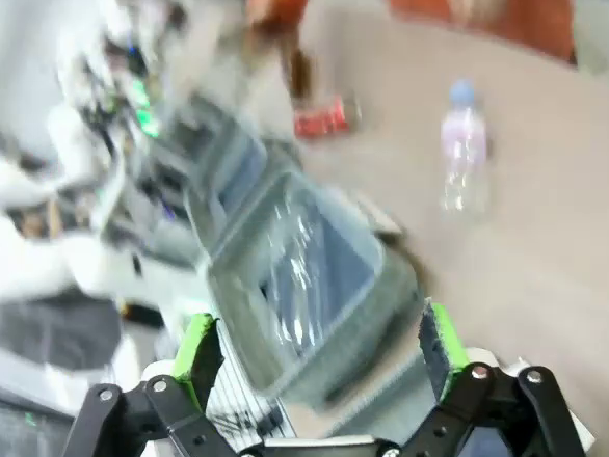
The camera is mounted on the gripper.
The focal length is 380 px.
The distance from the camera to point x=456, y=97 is 43 cm.
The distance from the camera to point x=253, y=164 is 81 cm.
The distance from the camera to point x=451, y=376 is 10 cm.
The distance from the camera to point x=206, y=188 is 89 cm.
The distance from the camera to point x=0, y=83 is 333 cm.
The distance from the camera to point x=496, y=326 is 34 cm.
